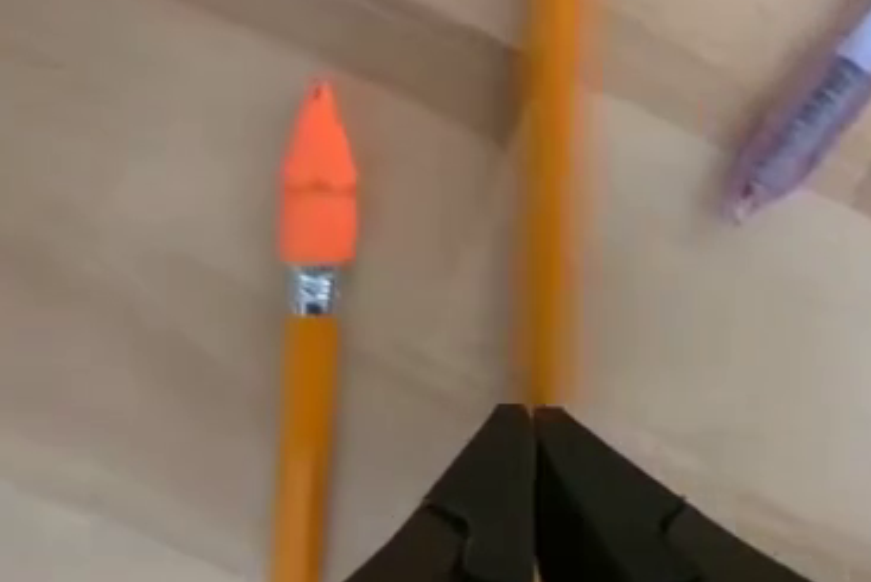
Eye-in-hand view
Tell me if the orange pencil at pixel (x=319, y=207) is on the right or left side of the gripper as shown in the photo.
A) right
B) left
-> B) left
quick one: does the orange pencil at pixel (x=319, y=207) move right or left to get to the thin purple pen at pixel (x=798, y=131)?
A) right
B) left
-> A) right
Hey, if I want the gripper to line up with the thin purple pen at pixel (x=798, y=131), should it head down or up in the picture?
A) down
B) up
-> B) up
